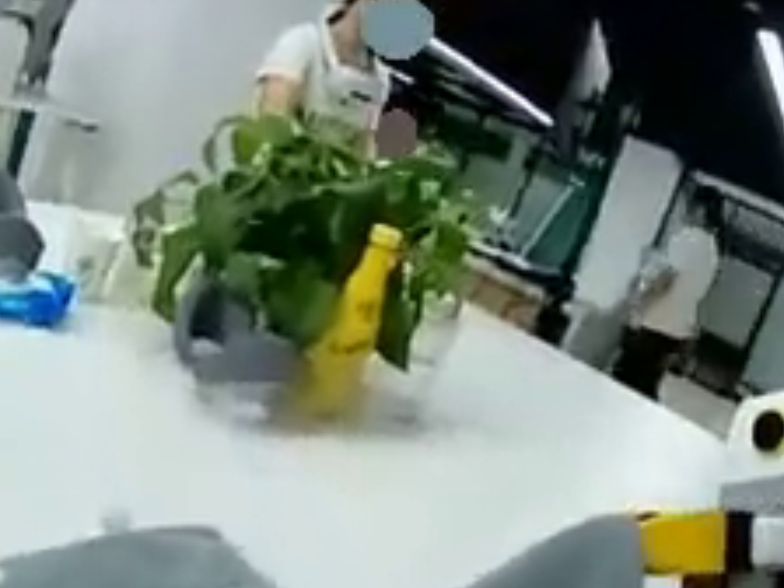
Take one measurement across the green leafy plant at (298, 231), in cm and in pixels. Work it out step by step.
True size ≈ 38.2 cm
Endpoints: (145, 197), (459, 267)
Size in pixels = √((459 − 145)² + (267 − 197)²) = 322 px
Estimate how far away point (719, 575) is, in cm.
28.2
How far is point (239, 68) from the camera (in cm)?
345.3
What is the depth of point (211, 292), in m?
0.786
